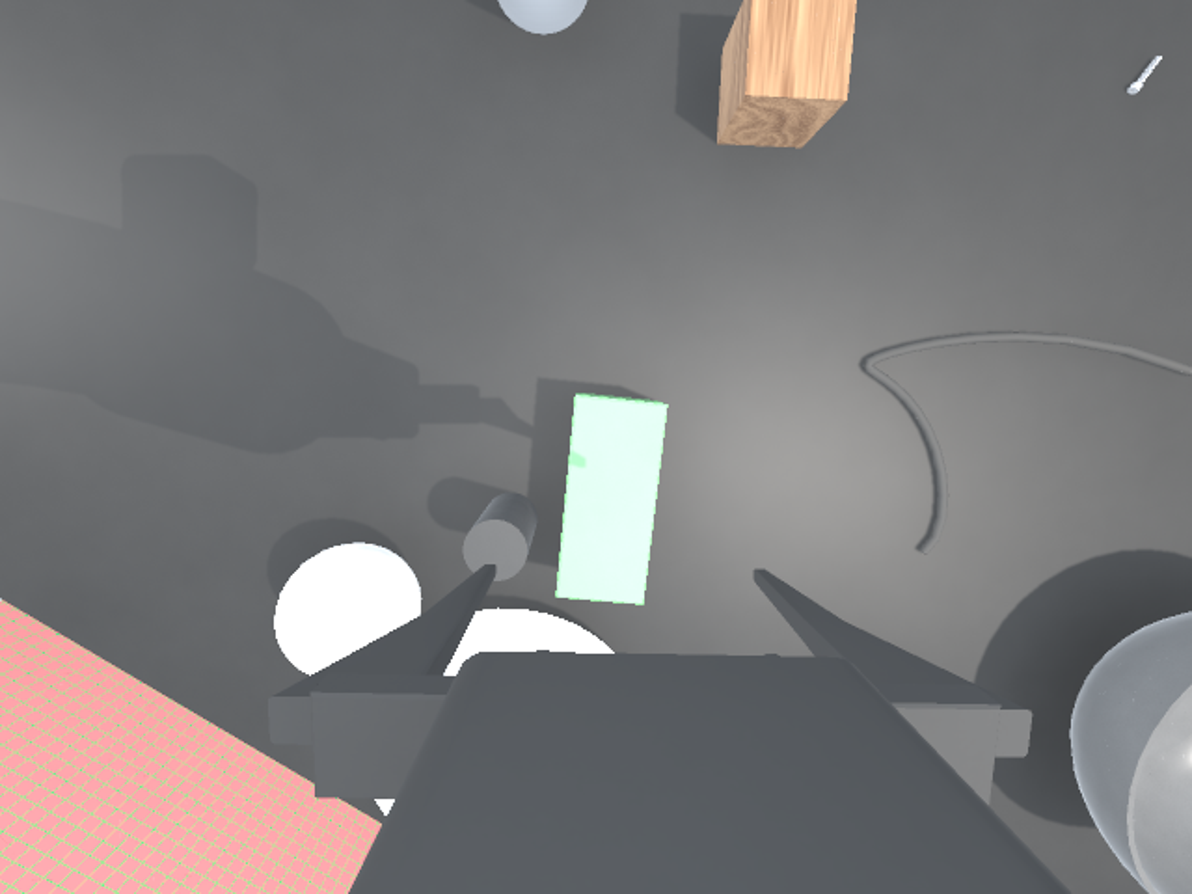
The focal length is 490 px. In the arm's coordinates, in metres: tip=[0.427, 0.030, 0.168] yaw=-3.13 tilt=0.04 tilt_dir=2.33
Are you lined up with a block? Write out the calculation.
Block: pixel (609, 498)
Where the gripper would land: (608, 497)
Error right in the image ≈ 0.001 m
Error up in the image ≈ -0.001 m
Image right, in the arm's axes = (cos(yaw), sin(yaw)) = (cos(-3.13), sin(-3.13)) = (-1.000, -0.012)
Image up, in the arm's axes = (-sin(yaw), cos(yaw)) = (0.012, -1.000)
Move = error right × image right + error up × image up = 0.001 × (-1.000, -0.012) + (-0.001) × (0.012, -1.000) = (-0.001, 0.001) m
Goal = tip + move = (0.427, 0.030) + (-0.001, 0.001) = (0.426, 0.031) m
Distance to move = √((-0.001)² + 0.001²) = 0.001 m
Lined up (within 0.02 m)? 0.001 < 0.02, so yes
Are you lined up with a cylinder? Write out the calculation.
Cylinder: pixel (501, 535)
Where the gripper would land: (608, 497)
Error right in the image ≈ -0.049 m
Error up in the image ≈ -0.015 m
Image right, in the arm's axes = (cos(yaw), sin(yaw)) = (cos(-3.13), sin(-3.13)) = (-1.000, -0.012)
Image up, in the arm's axes = (-sin(yaw), cos(yaw)) = (0.012, -1.000)
Move = error right × image right + error up × image up = -0.049 × (-1.000, -0.012) + (-0.015) × (0.012, -1.000) = (0.049, 0.016) m
Goal = tip + move = (0.427, 0.030) + (0.049, 0.016) = (0.476, 0.046) m
Distance to move = √(0.049² + 0.016²) = 0.052 m
Lined up (within 0.02 m)? 0.052 ≥ 0.02, so no
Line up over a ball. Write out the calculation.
Ball: pixel (343, 604)
Where the gripper would land: (608, 497)
Error right in the image ≈ -0.121 m
Error up in the image ≈ -0.047 m
Image right, in the arm's axes = (cos(yaw), sin(yaw)) = (cos(-3.13), sin(-3.13)) = (-1.000, -0.012)
Image up, in the arm's axes = (-sin(yaw), cos(yaw)) = (0.012, -1.000)
Move = error right × image right + error up × image up = -0.121 × (-1.000, -0.012) + (-0.047) × (0.012, -1.000) = (0.120, 0.048) m
Goal = tip + move = (0.427, 0.030) + (0.120, 0.048) = (0.547, 0.078) m
Distance to move = √(0.120² + 0.048²) = 0.129 m
Lined up already (within 0.02 m)? 0.129 ≥ 0.02, so no
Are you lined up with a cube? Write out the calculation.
Cube: pixel (785, 71)
Where the gripper would land: (608, 497)
Error right in the image ≈ 0.072 m
Error up in the image ≈ 0.190 m
Image right, in the arm's axes = (cos(yaw), sin(yaw)) = (cos(-3.13), sin(-3.13)) = (-1.000, -0.012)
Image up, in the arm's axes = (-sin(yaw), cos(yaw)) = (0.012, -1.000)
Move = error right × image right + error up × image up = 0.072 × (-1.000, -0.012) + 0.190 × (0.012, -1.000) = (-0.070, -0.191) m
Goal = tip + move = (0.427, 0.030) + (-0.070, -0.191) = (0.357, -0.161) m
Distance to move = √((-0.070)² + (-0.191)²) = 0.203 m
Lined up (within 0.02 m)? 0.203 ≥ 0.02, so no
